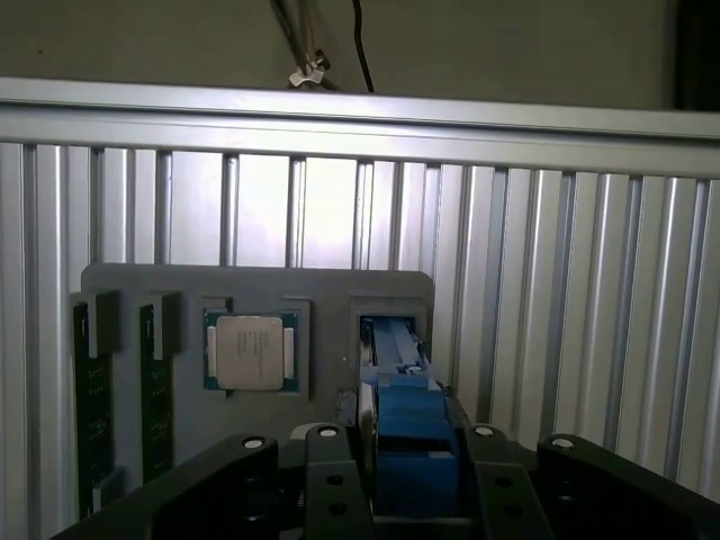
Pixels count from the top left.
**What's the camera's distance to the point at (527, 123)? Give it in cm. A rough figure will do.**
25

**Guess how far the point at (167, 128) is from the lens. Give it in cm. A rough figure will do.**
26

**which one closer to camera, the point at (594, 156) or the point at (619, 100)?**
point at (594, 156)

